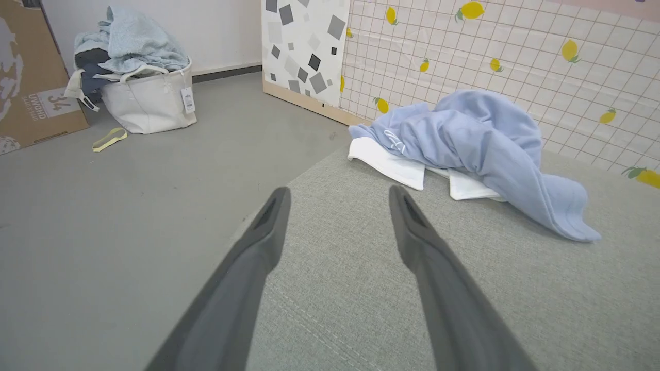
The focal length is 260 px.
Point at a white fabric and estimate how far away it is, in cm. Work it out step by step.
Location: (143, 99)
Endpoints: (105, 104), (181, 95)
Apparent span = sqrt((181 - 105)^2 + (104 - 95)^2) = 77 px
Actual span: about 28.1 cm
Distance = focal length * actual span / apparent span = 260 * 28.1 / 77 = 94.9 cm
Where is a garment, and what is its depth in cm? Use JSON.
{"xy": [477, 134], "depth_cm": 27.0}
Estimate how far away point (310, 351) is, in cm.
16.6
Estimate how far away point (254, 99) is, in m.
1.442
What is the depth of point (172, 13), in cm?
128.4
